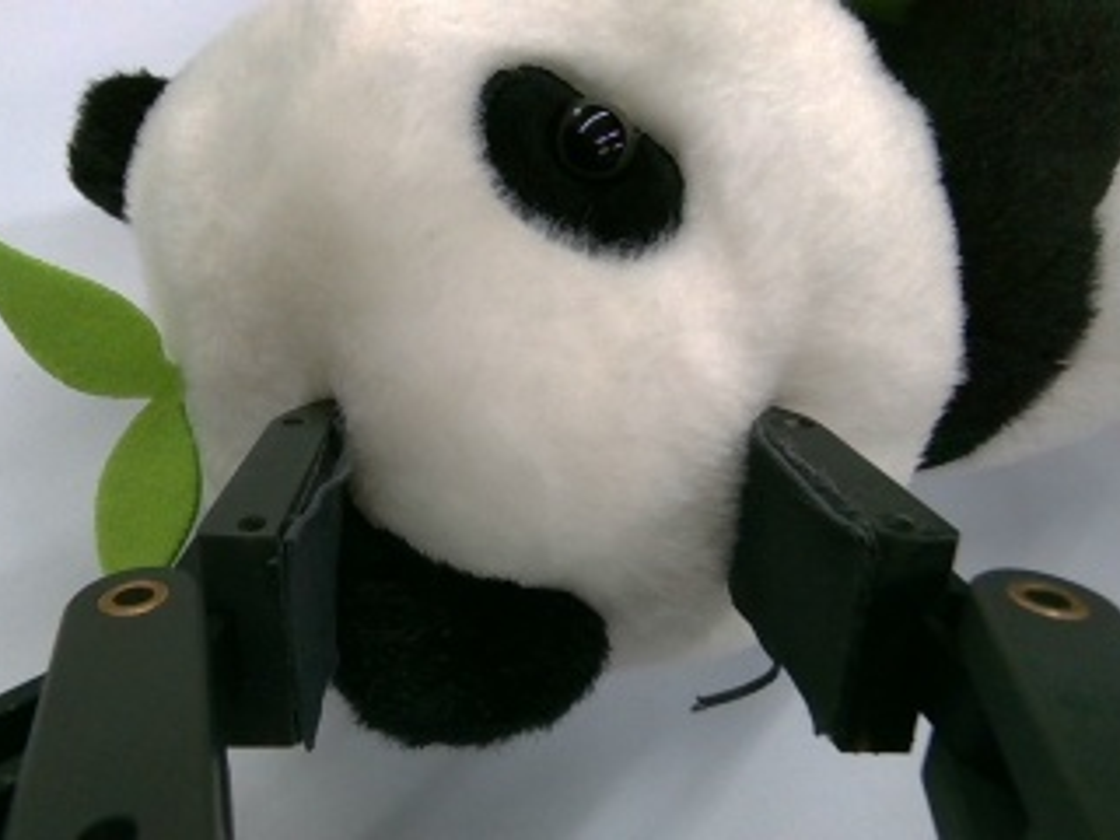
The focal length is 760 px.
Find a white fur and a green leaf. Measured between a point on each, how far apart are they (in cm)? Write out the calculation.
White fur: pixel (551, 376), depth ≈ 10.9 cm
Green leaf: pixel (78, 323), depth ≈ 11.6 cm
Gap in the image plane ≈ 7.2 cm
Depth gap = 11.6 - 10.9 = 0.7 cm
Total distance = √(gap in the image plane² + depth gap²) = √(7.2² + 0.7²) = 7.2 cm
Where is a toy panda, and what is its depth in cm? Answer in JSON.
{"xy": [558, 225], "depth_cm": 11.1}
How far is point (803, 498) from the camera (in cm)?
8.0
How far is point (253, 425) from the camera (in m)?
0.11
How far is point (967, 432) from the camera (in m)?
0.14
